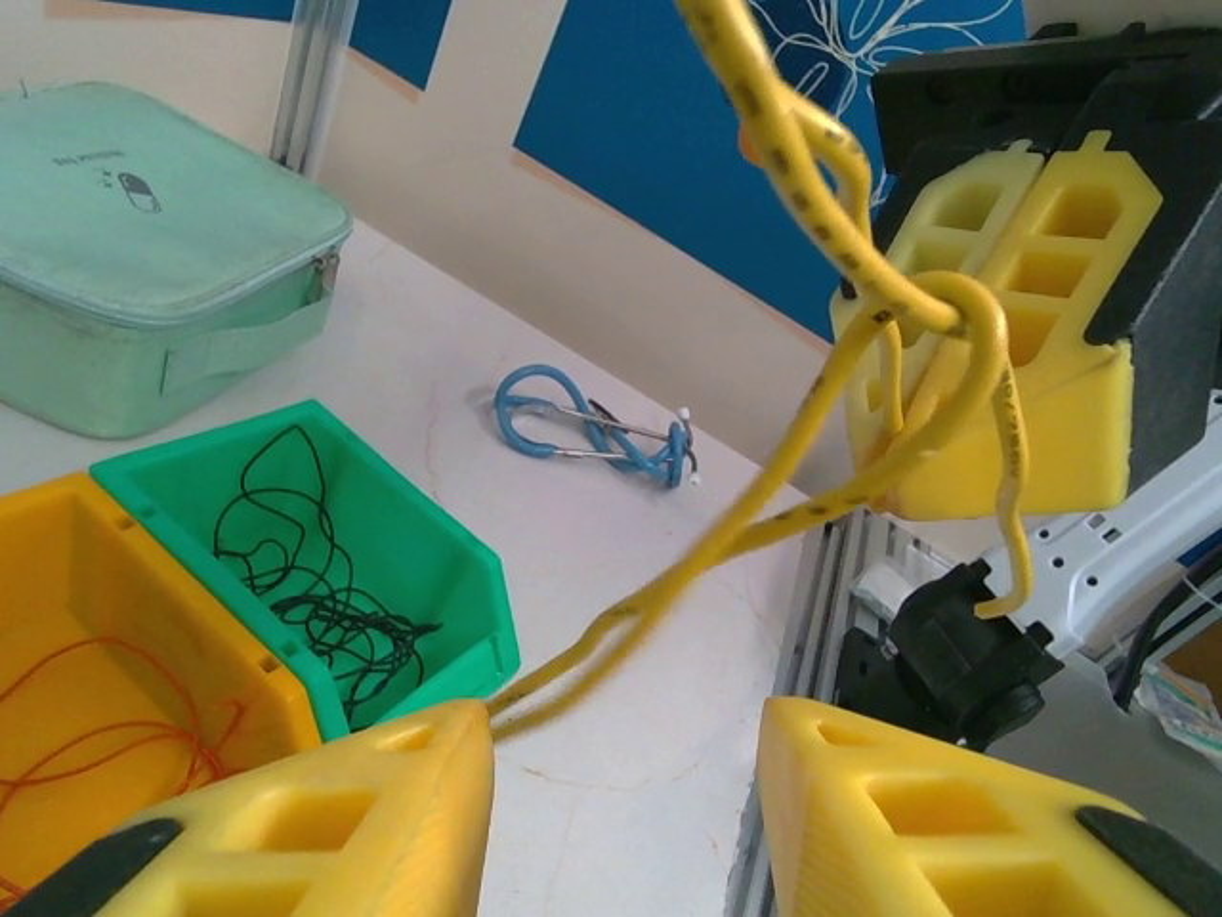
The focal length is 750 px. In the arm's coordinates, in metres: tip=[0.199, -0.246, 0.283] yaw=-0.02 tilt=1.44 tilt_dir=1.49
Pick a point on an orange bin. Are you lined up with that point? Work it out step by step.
Orange bin: at (96, 587)
Spot straight below the gripper: below the image
Gap right in the image ≈ -0.149 m
Gap up in the image ≈ 0.175 m
Image right, in the arm's axes = (cos(yaw), sin(yaw)) = (cos(-0.02), sin(-0.02)) = (1.000, -0.020)
Image up, in the arm's axes = (-sin(yaw), cos(yaw)) = (0.020, 1.000)
Move = gap right * image right + gap up * image up = -0.149 * (1.000, -0.020) + 0.175 * (0.020, 1.000) = (-0.145, 0.178) m
Goal = tip + move = (0.199, -0.246) + (-0.145, 0.178) = (0.054, -0.068) m
Length of the move = sqrt((-0.145)^2 + 0.178^2) = 0.230 m
Lined up (within 0.02 m)? 0.230 >= 0.02, so no
